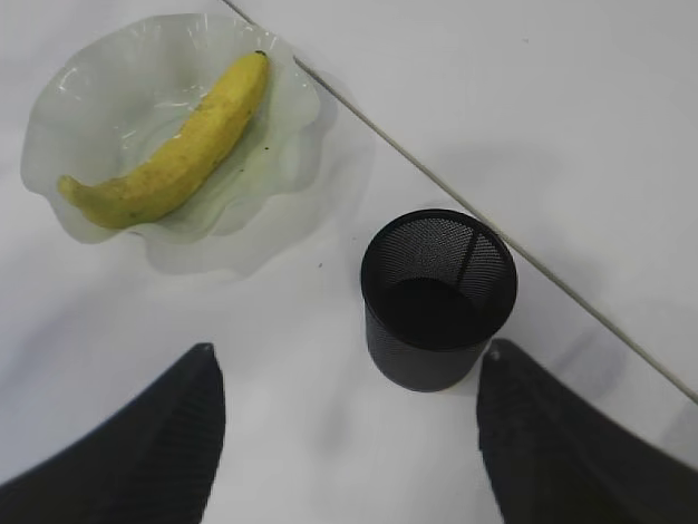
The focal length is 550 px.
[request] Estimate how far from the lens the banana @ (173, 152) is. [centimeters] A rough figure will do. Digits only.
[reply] 42
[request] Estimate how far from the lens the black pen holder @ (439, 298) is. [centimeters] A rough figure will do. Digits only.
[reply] 39
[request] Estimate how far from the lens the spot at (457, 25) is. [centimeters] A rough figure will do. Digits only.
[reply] 51
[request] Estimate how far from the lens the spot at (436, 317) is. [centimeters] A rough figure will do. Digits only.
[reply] 38
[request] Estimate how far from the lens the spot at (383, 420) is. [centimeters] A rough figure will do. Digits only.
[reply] 36
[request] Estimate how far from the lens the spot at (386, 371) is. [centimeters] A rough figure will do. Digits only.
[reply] 36
